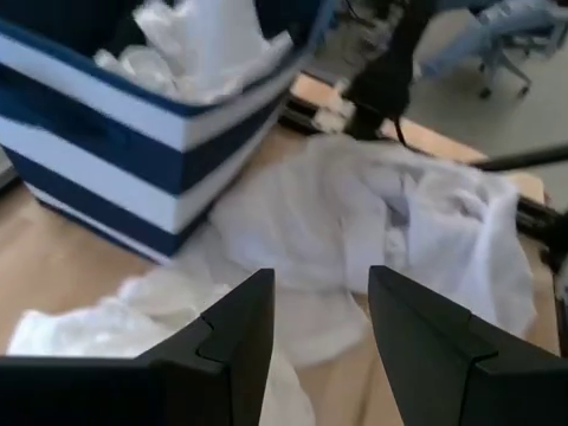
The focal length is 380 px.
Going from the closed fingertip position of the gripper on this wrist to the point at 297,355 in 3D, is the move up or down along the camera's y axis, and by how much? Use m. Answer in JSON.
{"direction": "down", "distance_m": 0.137}

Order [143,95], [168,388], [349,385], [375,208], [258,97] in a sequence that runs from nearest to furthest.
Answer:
1. [168,388]
2. [143,95]
3. [258,97]
4. [349,385]
5. [375,208]

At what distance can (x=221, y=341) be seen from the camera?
0.208ft

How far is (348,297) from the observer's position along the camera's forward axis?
1.570ft

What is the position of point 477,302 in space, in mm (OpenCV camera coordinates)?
(229, 106, 450)

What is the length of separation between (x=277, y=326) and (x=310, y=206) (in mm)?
154

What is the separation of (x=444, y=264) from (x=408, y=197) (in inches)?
3.91

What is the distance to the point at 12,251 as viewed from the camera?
430 mm

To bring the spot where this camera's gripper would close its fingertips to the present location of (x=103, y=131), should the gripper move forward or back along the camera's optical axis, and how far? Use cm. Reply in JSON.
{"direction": "forward", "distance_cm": 19.2}

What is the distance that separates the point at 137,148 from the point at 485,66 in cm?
306.5

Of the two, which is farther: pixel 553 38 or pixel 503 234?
pixel 553 38

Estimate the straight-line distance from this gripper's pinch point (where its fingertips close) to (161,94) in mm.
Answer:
195

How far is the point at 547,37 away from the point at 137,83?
3116mm

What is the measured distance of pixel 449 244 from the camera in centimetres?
47.7

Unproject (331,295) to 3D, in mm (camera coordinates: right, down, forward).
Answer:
(60, 103, 478)

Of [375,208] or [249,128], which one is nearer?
[249,128]

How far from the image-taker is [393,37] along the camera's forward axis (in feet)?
1.750

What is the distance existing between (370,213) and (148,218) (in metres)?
0.285

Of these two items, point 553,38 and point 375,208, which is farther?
point 553,38

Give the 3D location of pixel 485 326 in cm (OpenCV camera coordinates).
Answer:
(3.6, 2.0, 6.8)

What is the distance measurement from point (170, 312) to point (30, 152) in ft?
0.701

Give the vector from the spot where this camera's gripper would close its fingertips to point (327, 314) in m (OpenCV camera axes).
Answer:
(0.042, 0.102, 0.352)

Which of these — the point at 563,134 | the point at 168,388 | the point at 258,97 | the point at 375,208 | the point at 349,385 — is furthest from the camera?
the point at 563,134

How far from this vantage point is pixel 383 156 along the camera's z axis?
547 millimetres

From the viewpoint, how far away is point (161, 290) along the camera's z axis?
1.263 ft

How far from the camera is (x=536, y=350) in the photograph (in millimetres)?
61

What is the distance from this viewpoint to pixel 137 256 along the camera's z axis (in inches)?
18.12
